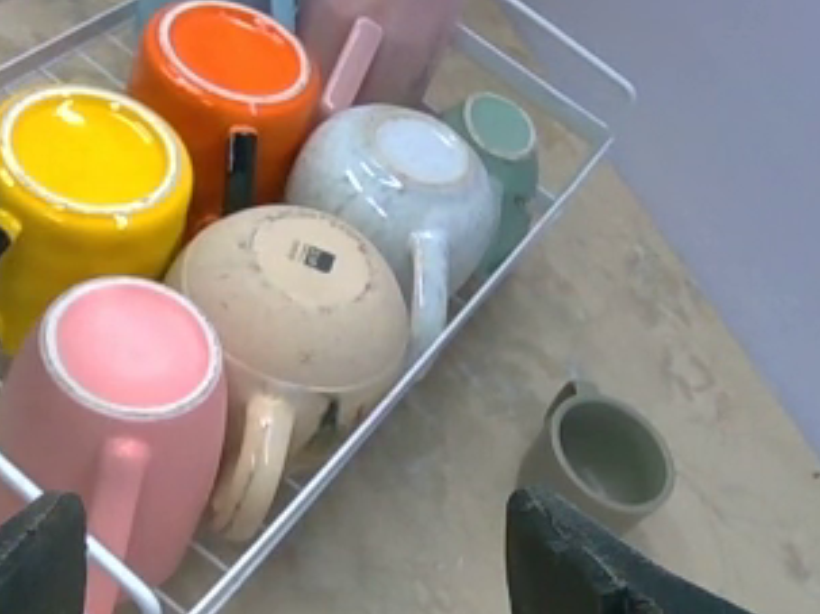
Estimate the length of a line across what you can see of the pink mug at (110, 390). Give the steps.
Physical span: about 7.4 cm
Edge pixels: (39, 326), (212, 482)
Span in pixels = sqrt((212 - 39)^2 + (482 - 326)^2) = 233 px
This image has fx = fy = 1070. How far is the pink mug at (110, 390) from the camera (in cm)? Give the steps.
Distance from the camera = focal length * physical span / span in pixels = 1070 * 7.4 / 233 = 34.0 cm
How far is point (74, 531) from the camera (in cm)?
14.1
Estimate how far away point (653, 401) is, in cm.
62.0
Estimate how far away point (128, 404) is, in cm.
32.1
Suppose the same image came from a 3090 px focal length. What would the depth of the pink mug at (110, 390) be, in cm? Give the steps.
Distance from the camera = focal length * physical span / span in pixels = 3090 * 7.4 / 233 = 98.1 cm
